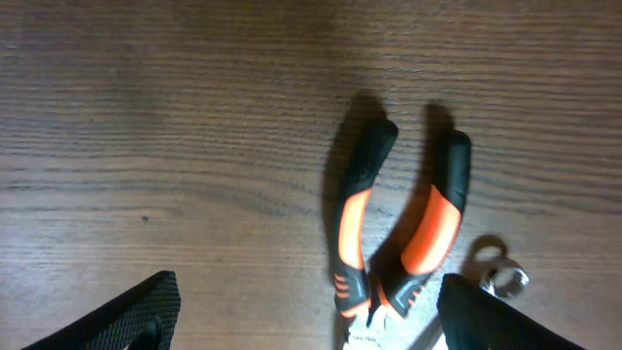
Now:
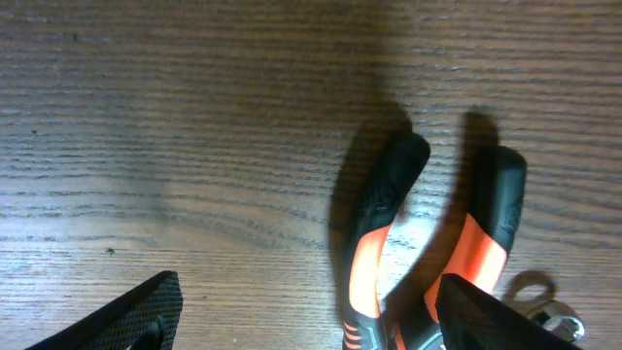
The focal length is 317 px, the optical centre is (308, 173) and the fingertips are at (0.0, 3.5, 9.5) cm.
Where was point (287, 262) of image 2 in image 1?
[289, 228]
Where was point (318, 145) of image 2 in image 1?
[313, 130]
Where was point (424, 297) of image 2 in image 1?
[401, 256]
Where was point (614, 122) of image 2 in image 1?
[540, 112]
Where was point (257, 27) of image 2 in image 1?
[267, 40]
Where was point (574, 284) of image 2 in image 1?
[522, 246]
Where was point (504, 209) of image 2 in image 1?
[456, 178]
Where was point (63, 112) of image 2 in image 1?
[115, 104]
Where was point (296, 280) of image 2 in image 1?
[296, 243]
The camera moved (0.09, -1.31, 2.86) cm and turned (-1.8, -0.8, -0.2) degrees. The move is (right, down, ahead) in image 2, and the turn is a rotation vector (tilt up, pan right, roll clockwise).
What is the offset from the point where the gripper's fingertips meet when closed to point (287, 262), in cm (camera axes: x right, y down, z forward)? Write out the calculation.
In image 1: (289, 228)
Lens distortion: small
Without the rotation = (289, 228) rotated by (1.8, 0.8, 0.2) degrees = (293, 218)
Shift in y = 218 - 262 = -44 px
Pixels from centre = 218 - 173 = 45 px
Depth = (focal length * move down - pixels from centre * move ahead) / shift = (317 * (-1.31) - 45 * 2.86) / (-44) = (-415.27 - 128.7) / (-44) = -543.97 / (-44) = 12.4 cm
Right of the camera = (x - centre x) * depth / focal length = (287 - 308) * 12.4 / 317 = -0.8 cm
Down from the camera = (y - centre y) * depth / focal length = (262 - 173) * 12.4 / 317 = 3.5 cm
Offset = (right, down, depth) - fingertips = (-0.8, 3.5, 12.4) - (0.0, 3.5, 9.5) = (-0.8, 0.0, 2.9) cm
If I closed now, would that point be between the fingertips? no
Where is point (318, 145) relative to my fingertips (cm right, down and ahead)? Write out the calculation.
In image 1: (313, 130)
Lens distortion: small
Without the rotation = (313, 130) rotated by (1.8, 0.8, 0.2) degrees = (318, 120)
Shift in y = 120 - 145 = -25 px
Pixels from centre = 120 - 173 = -53 px
Depth = (focal length * move down - pixels from centre * move ahead) / shift = (317 * (-1.31) - (-53) * 2.86) / (-25) = (-415.27 - (-151.58)) / (-25) = -263.69 / (-25) = 10.5 cm
Right of the camera = (x - centre x) * depth / focal length = (318 - 308) * 10.5 / 317 = 0.3 cm
Down from the camera = (y - centre y) * depth / focal length = (145 - 173) * 10.5 / 317 = -0.9 cm
Offset = (right, down, depth) - fingertips = (0.3, -0.9, 10.5) - (0.0, 3.5, 9.5) = (0.3, -4.4, 1.0) cm
If I closed now, would that point be between the fingertips? no
